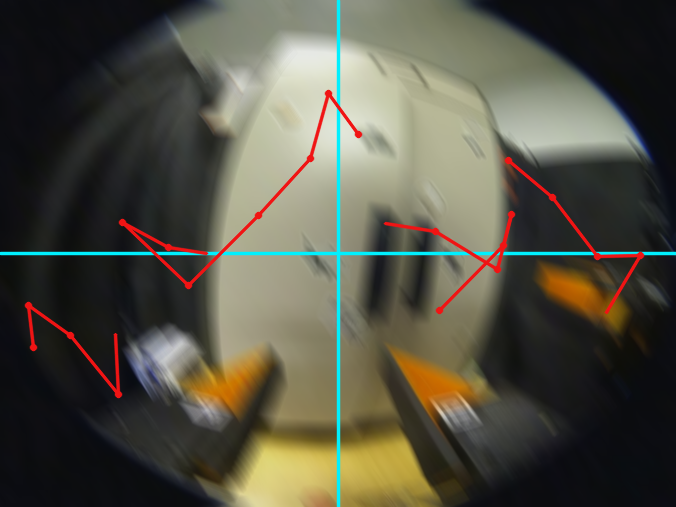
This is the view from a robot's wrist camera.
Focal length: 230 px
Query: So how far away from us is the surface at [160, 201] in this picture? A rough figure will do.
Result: Approximately 519 millimeters.
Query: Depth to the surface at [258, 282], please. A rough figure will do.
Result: Approximately 271 millimeters.
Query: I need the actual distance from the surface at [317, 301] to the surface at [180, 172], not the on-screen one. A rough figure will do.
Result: Approximately 651 millimeters.
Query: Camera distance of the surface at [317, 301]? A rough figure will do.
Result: Approximately 280 millimeters.
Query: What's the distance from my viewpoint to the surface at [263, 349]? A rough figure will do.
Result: Approximately 275 millimeters.
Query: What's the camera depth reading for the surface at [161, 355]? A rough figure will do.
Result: Approximately 295 millimeters.
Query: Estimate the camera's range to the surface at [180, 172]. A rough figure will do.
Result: Approximately 544 millimeters.
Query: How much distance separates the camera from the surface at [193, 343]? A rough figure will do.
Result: Approximately 427 millimeters.
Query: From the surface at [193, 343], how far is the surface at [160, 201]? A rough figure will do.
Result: Approximately 483 millimeters.
